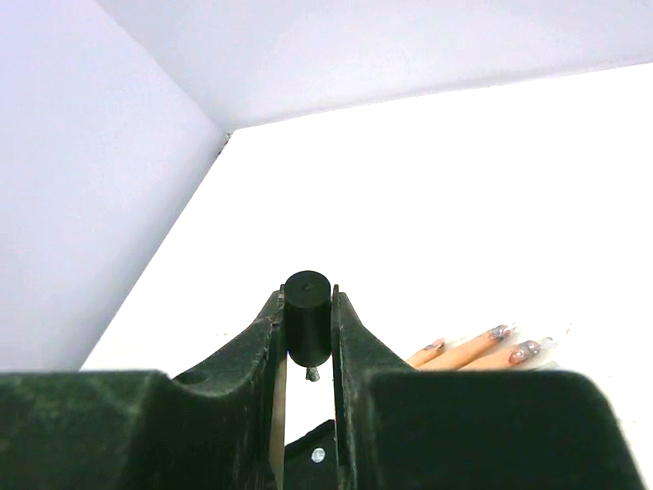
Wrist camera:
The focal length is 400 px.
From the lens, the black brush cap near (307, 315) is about 122 millimetres away.
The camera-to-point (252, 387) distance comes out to 69 millimetres.
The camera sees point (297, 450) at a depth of 351 millimetres.
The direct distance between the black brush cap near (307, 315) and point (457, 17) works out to 498 millimetres.
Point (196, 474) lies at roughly 51 millimetres from the camera.
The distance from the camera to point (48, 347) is 711 millimetres.
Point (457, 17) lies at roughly 484 millimetres from the camera.
